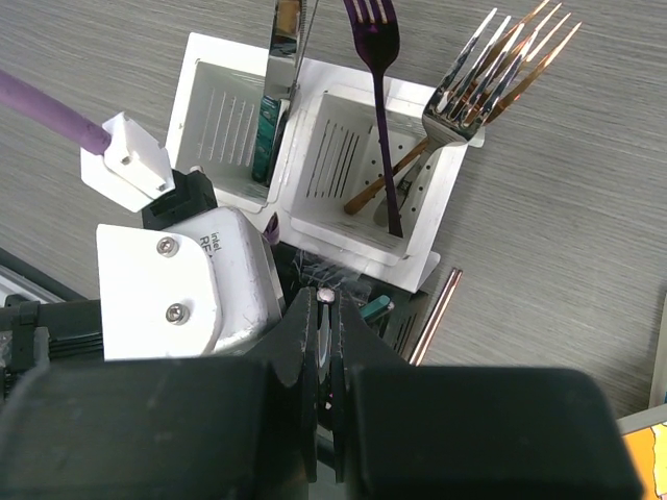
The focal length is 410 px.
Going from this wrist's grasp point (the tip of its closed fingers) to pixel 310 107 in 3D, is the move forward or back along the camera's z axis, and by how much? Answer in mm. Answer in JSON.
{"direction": "forward", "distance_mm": 83}

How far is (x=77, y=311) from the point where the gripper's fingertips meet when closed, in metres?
0.104

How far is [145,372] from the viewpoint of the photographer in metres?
0.035

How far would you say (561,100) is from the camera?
304 mm

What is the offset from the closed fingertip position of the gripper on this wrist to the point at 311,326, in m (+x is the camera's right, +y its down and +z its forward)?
(-0.004, 0.003, -0.040)

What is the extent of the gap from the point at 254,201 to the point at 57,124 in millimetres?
149

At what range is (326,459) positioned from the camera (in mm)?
401

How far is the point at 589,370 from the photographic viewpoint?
1.035ft

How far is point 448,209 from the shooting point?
0.339m

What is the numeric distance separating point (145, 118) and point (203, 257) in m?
0.399

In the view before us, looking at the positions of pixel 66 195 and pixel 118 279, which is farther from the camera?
pixel 66 195

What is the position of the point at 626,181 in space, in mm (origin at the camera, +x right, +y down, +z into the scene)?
(213, -50, 295)

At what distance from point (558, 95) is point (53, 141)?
540 millimetres

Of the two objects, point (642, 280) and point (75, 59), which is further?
point (75, 59)

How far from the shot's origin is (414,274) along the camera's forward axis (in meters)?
0.223

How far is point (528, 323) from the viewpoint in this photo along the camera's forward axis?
12.88 inches

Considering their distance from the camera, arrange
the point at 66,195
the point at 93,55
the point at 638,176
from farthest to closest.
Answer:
1. the point at 66,195
2. the point at 93,55
3. the point at 638,176

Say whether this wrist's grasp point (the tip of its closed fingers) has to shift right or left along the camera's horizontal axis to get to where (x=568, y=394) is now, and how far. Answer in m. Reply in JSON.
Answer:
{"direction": "right", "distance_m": 0.022}

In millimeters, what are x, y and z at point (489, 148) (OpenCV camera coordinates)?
(123, -81, 324)

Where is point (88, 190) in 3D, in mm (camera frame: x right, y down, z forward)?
(-291, -70, 476)

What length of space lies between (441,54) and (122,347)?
12.66 inches

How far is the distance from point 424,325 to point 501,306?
6.5cm

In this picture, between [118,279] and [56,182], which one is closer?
[118,279]

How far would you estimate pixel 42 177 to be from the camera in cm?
50.0

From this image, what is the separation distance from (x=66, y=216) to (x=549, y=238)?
0.526m

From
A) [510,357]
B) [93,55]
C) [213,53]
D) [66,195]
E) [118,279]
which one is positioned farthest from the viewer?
[66,195]

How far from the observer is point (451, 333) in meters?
0.349
